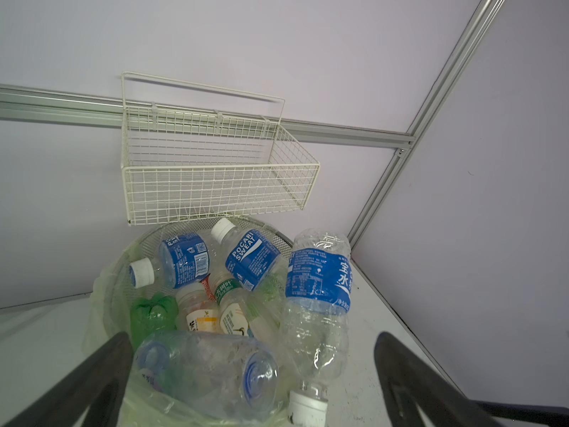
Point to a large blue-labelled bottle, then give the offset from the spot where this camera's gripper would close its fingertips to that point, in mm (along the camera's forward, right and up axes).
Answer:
(319, 295), offset (138, 44, -22)

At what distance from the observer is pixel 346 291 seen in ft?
0.791

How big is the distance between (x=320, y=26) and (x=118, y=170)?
16.42 inches

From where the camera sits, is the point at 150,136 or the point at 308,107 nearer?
the point at 150,136

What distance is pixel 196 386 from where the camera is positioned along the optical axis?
196 millimetres

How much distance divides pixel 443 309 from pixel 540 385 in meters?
0.188

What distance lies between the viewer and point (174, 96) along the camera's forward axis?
0.361 meters

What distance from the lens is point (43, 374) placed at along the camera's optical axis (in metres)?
0.367

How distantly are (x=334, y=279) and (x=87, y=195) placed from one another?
0.430 meters

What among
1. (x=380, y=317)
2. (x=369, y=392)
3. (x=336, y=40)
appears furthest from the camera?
(x=380, y=317)

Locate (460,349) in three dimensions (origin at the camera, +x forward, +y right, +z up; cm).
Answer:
(67.4, 43.9, -32.1)

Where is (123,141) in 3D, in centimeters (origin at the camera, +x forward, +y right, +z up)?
(27.7, -20.2, 8.4)

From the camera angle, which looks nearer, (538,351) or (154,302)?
(154,302)

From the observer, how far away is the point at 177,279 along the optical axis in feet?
0.948

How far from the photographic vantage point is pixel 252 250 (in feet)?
0.973

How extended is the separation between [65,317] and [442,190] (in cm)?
91.5

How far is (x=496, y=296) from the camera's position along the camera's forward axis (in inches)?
23.84

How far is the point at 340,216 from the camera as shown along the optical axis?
0.808 metres

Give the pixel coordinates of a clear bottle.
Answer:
(205, 369)
